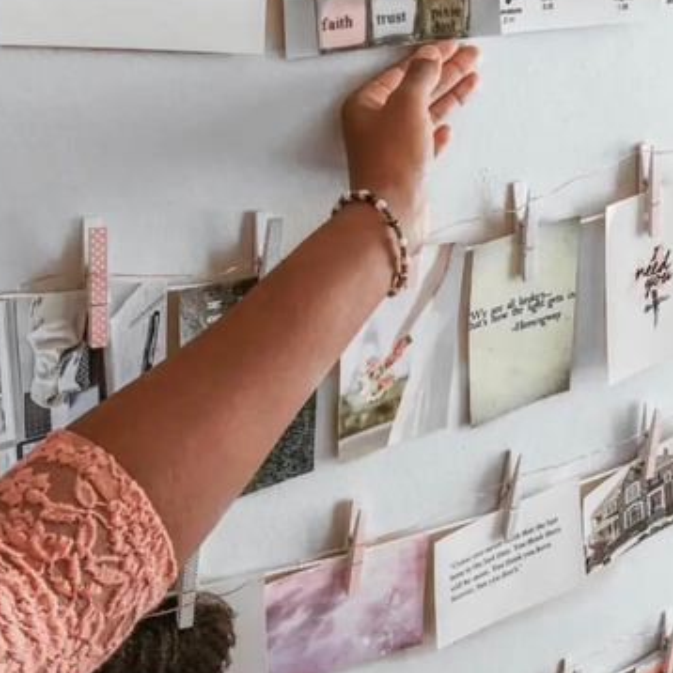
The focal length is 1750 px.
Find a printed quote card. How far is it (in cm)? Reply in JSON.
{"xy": [521, 322], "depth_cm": 130.0}
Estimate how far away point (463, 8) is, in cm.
118.9
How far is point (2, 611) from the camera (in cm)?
86.3
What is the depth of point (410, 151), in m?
1.129
